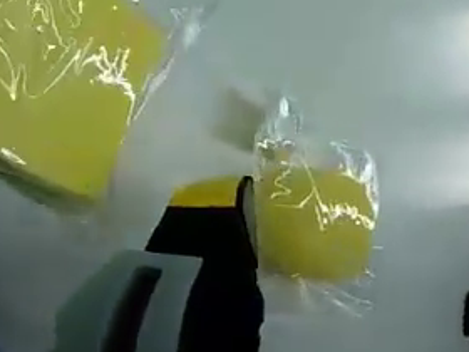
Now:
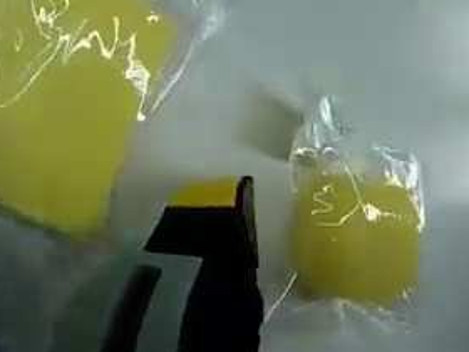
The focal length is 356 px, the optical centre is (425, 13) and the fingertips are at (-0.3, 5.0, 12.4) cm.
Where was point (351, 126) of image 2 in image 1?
[309, 122]
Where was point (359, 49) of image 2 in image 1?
[317, 56]
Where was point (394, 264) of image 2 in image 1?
[350, 248]
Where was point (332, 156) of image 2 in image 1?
[291, 148]
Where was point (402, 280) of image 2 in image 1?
[359, 263]
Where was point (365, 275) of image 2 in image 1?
[324, 257]
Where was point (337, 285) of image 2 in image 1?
[297, 264]
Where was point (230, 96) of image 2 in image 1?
[203, 95]
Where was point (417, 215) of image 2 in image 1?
[372, 205]
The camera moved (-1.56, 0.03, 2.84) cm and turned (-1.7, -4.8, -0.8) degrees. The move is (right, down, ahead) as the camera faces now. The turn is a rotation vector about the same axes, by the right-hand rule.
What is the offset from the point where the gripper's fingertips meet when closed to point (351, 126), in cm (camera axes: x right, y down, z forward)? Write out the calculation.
Same point in image 1: (309, 122)
Lens distortion: too large to triangulate
Depth by eye ≈ 21.4 cm
Right of the camera ≈ -4.7 cm
Down from the camera ≈ 7.1 cm
Offset = (right, down, depth) − fingertips = (-4.7, 7.1, 21.4) − (-0.3, 5.0, 12.4) = (-4.4, 2.1, 9.0) cm
Between the fingers? no
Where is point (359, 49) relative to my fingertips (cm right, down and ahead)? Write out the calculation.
Same point in image 1: (317, 56)
Lens distortion: too large to triangulate
Depth by eye ≈ 23.6 cm
Right of the camera = (x − centre x) × depth ÷ focal length = (359 − 425) × 23.6 ÷ 356 = -4.4 cm
Down from the camera = (y − centre y) × depth ÷ focal length = (49 − 13) × 23.6 ÷ 356 = 2.4 cm
Offset = (right, down, depth) − fingertips = (-4.4, 2.4, 23.6) − (-0.3, 5.0, 12.4) = (-4.1, -2.6, 11.2) cm
Between the fingers? no
